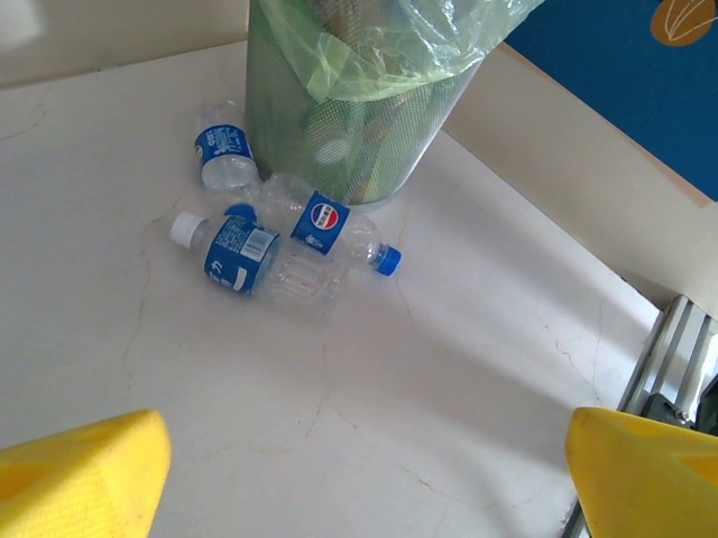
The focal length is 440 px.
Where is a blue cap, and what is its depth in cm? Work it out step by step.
Position in the image: (389, 257)
Edges: (384, 275), (392, 248)
Size in the image = √((392 − 384)² + (275 − 248)²) = 28 px
True size ≈ 3.0 cm
Depth = focal length × true size / size in the image = 440 × 3.0 / 28 = 47.1 cm
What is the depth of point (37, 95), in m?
0.479
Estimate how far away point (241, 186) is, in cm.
45.3
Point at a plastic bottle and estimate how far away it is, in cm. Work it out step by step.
Position in the image: (245, 257)
Edges: (179, 215), (333, 303)
Size in the image = √((333 − 179)² + (303 − 215)²) = 177 px
True size ≈ 16.4 cm
Depth = focal length × true size / size in the image = 440 × 16.4 / 177 = 40.8 cm
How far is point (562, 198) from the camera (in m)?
0.700
